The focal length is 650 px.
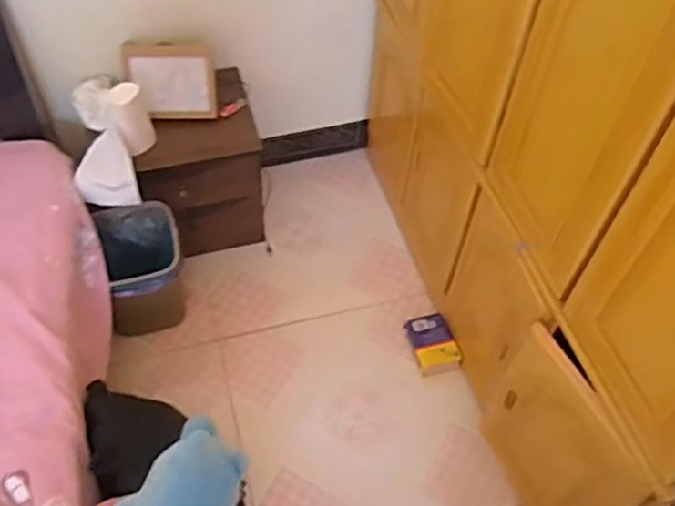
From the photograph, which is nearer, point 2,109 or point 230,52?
point 2,109

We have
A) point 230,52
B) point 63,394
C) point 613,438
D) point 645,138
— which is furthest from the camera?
point 230,52

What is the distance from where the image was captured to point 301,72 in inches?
79.31

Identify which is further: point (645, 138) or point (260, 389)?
point (260, 389)

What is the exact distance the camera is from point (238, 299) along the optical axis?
5.834 feet

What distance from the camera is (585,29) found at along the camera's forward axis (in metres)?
0.933

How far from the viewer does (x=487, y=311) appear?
1482 mm

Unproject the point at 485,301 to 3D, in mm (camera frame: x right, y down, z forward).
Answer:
(327, 108, 1479)

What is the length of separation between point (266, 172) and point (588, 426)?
49.85 inches

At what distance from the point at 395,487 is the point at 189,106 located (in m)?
1.027

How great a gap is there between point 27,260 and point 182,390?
496 mm

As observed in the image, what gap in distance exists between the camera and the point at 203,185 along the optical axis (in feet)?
5.363

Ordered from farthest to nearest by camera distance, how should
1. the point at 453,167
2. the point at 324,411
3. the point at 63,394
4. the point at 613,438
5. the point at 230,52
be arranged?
the point at 230,52 > the point at 324,411 > the point at 453,167 > the point at 63,394 > the point at 613,438

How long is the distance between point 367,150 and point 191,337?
816 millimetres

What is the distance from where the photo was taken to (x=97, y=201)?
152.3 centimetres

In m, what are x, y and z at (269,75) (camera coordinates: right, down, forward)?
(-0.210, -0.543, 1.995)

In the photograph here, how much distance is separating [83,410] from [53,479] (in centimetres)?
16.7

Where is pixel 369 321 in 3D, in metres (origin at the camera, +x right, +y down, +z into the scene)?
(0.084, 0.183, 1.750)

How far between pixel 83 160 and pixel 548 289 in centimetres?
106.5

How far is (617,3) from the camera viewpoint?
2.803 feet

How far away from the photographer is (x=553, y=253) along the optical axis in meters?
1.116

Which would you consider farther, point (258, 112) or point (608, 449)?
point (258, 112)

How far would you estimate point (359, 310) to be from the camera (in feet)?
5.808
